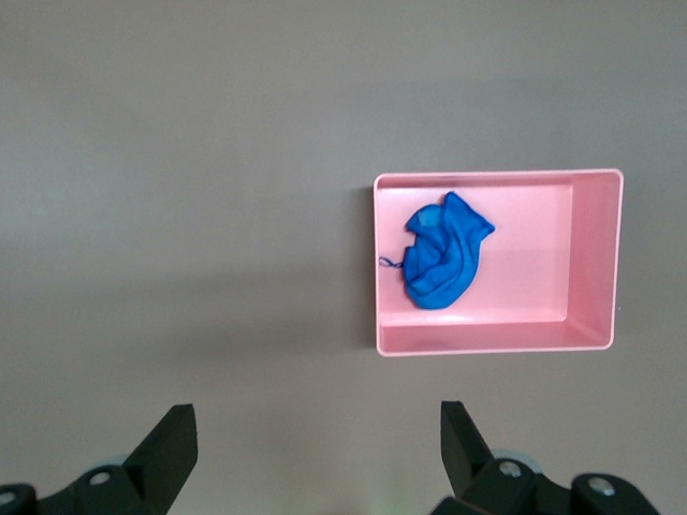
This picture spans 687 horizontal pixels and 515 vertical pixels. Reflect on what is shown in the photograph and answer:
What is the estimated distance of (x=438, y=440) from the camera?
0.685m

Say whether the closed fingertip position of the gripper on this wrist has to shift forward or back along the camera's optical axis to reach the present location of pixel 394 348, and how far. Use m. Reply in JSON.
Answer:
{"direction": "forward", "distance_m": 0.413}

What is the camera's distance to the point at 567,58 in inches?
23.70

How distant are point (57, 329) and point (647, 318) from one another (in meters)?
0.943

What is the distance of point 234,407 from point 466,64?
0.641 meters

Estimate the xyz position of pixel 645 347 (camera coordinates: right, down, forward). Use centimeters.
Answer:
(48.3, 14.2, 66.3)

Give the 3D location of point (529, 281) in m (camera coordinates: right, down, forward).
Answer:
(0.287, 0.035, 0.647)

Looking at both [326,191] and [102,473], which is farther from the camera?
[326,191]

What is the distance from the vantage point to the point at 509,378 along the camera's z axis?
26.39 inches

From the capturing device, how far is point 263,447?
27.03 inches

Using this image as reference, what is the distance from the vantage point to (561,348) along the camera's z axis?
56.9 cm

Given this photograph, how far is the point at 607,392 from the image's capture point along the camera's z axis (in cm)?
67.4

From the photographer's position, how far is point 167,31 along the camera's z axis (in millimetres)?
596

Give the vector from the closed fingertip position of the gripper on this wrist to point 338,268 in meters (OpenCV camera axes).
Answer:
(-0.001, -0.045, 0.481)

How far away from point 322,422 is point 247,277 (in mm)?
268

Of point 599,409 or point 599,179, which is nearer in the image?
point 599,179

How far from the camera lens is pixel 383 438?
68.5cm

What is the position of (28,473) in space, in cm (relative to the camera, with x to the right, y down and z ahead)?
(-53.3, 36.0, 69.2)

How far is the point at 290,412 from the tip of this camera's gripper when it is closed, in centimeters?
55.4

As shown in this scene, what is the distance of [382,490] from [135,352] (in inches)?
18.45

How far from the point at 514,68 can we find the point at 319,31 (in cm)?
29.0

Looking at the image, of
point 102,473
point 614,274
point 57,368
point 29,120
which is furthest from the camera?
point 57,368

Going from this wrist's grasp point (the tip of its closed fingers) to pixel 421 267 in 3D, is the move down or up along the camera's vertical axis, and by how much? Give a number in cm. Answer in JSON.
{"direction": "up", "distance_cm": 4.7}

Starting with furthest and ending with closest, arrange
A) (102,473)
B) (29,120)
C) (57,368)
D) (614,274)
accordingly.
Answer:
(57,368) → (29,120) → (614,274) → (102,473)

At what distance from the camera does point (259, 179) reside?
24.62 inches

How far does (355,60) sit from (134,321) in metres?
0.525
